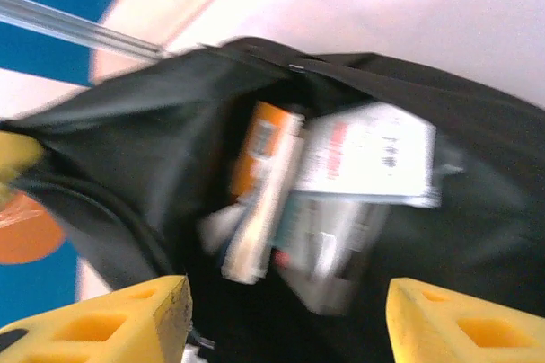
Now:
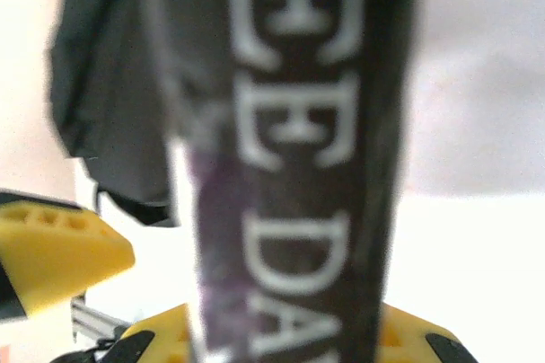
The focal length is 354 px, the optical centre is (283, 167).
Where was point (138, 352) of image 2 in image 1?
on the gripper
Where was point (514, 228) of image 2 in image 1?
out of view
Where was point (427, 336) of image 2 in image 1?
on the gripper
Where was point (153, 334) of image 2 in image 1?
on the gripper
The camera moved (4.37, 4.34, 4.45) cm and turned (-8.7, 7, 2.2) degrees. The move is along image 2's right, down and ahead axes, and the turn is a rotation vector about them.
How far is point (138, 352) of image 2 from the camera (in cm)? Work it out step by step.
Match in image 1: it moves with the camera, so can't triangulate
Depth by eye ≈ 5.8 cm
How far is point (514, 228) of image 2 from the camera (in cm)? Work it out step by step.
Match in image 1: out of view, so can't triangulate
Depth by eye ≈ 22.2 cm
